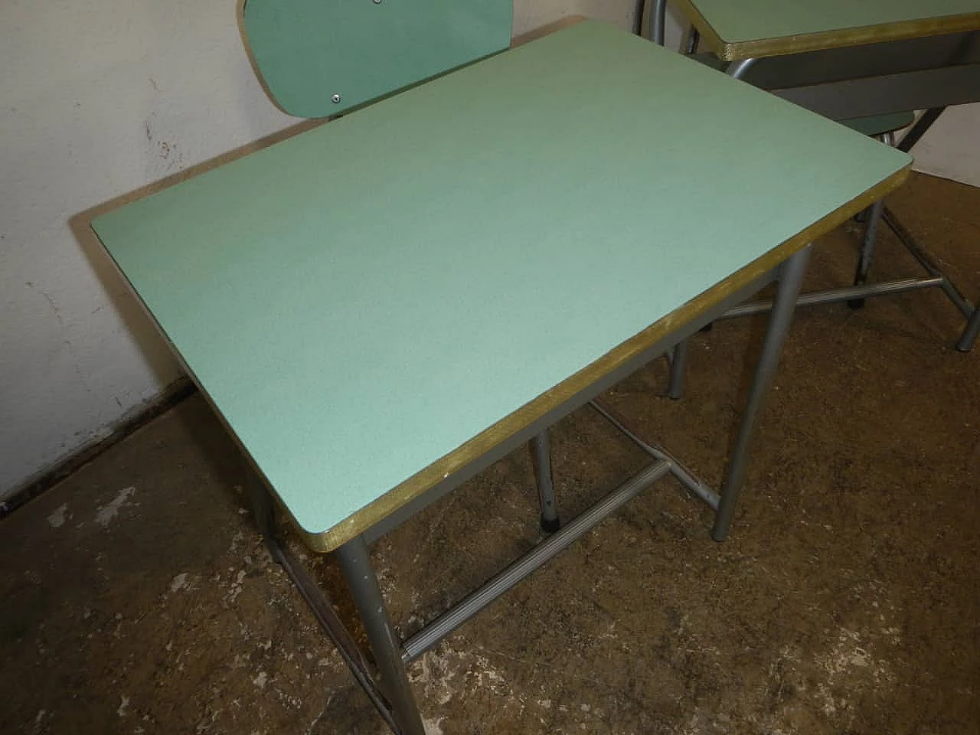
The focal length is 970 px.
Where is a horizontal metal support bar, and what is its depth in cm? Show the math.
Location: (566, 409)
Edge pixels: (367, 538), (775, 273)
Size in pixels = sqrt((775 - 367)^2 + (538 - 273)^2) = 487 px
True size ≈ 46.8 cm
Depth = focal length * true size / size in pixels = 970 * 46.8 / 487 = 93.2 cm
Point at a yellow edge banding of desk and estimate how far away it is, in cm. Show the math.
Location: (582, 380)
Edge pixels: (312, 547), (906, 174)
Size in pixels = sqrt((906 - 312)^2 + (547 - 174)^2) = 701 px
True size ≈ 62.4 cm
Depth = focal length * true size / size in pixels = 970 * 62.4 / 701 = 86.3 cm
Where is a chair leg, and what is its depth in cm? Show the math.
Location: (545, 482)
Edge pixels: (539, 434), (551, 532)
Size in pixels = sqrt((551 - 539)^2 + (532 - 434)^2) = 99 px
True size ≈ 15.4 cm
Depth = focal length * true size / size in pixels = 970 * 15.4 / 99 = 150.9 cm
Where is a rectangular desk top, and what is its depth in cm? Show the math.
Location: (475, 258)
Edge pixels: (186, 364), (898, 152)
Size in pixels = sqrt((898 - 186)^2 + (364 - 152)^2) = 743 px
True size ≈ 75.9 cm
Depth = focal length * true size / size in pixels = 970 * 75.9 / 743 = 99.1 cm
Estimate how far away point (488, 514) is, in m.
1.65
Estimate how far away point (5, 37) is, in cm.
126.4
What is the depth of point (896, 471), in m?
1.65
